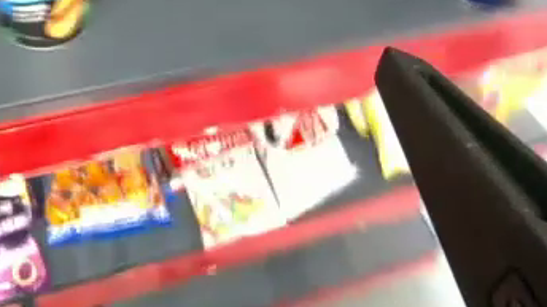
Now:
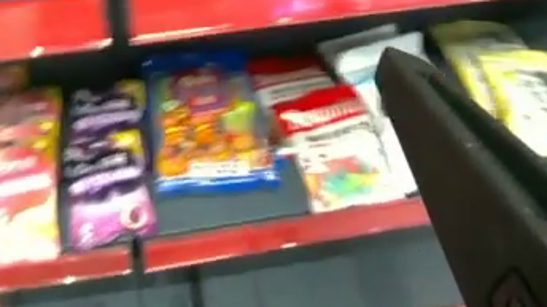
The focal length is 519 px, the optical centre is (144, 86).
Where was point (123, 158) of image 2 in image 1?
[9, 207]
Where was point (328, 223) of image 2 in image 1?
[217, 254]
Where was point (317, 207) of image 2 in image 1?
[207, 240]
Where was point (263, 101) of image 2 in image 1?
hidden
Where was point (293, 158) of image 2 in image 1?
[184, 191]
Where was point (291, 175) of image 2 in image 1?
[182, 210]
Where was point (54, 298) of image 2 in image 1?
out of view
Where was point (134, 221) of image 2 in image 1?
[24, 277]
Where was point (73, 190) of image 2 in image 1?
out of view
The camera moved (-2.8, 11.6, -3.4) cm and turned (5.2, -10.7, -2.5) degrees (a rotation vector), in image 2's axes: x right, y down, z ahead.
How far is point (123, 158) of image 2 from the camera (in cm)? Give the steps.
In image 1: (9, 207)
Lens distortion: small
Corrected for the turn = (9, 207) rotated by (-5.2, 10.7, 2.5) degrees = (101, 249)
Disparity in y = 249 - 158 = 91 px
Pixels from centre = 249 - 86 = 163 px
Depth = (focal length * move down - pixels from centre * move ahead) / disparity = (519 * 11.6 - 163 * (-3.4)) / 91 = (6020.4 - (-554.2)) / 91 = 6574.6 / 91 = 72.2 cm
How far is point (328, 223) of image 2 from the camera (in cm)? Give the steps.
In image 1: (217, 254)
Lens distortion: small
Corrected for the turn = (217, 254) rotated by (-5.2, 10.7, 2.5) degrees = (315, 322)
Disparity in y = 322 - 223 = 99 px
Pixels from centre = 322 - 86 = 236 px
Depth = (focal length * move down - pixels from centre * move ahead) / disparity = (519 * 11.6 - 236 * (-3.4)) / 99 = (6020.4 - (-802.4)) / 99 = 6822.8 / 99 = 68.9 cm
